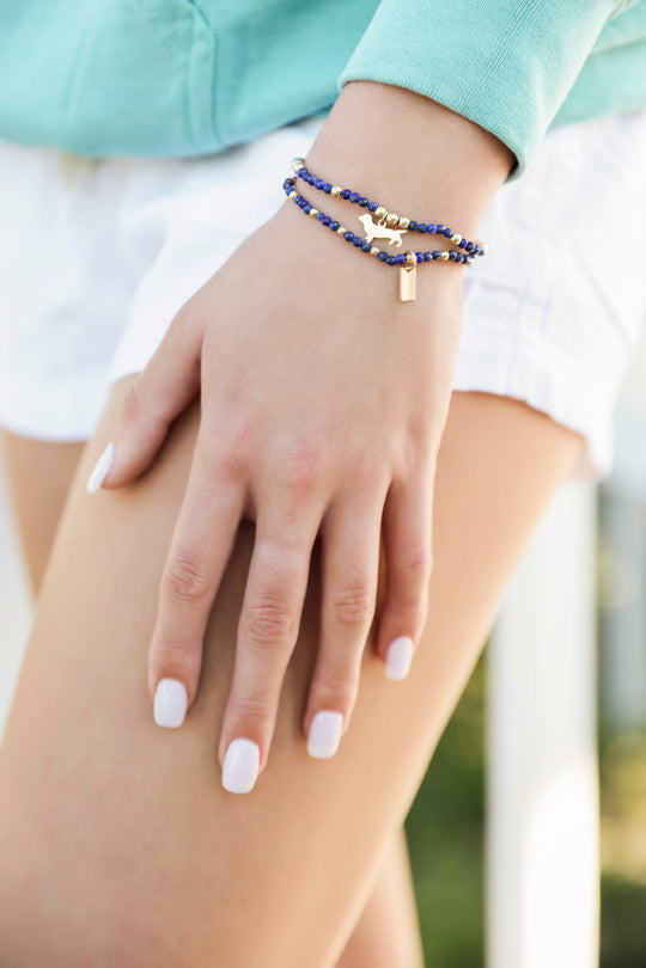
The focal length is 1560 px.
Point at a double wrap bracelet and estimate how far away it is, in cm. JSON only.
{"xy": [383, 230], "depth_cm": 47.4}
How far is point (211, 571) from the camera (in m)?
0.47
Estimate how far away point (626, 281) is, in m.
0.55
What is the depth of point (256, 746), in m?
0.47
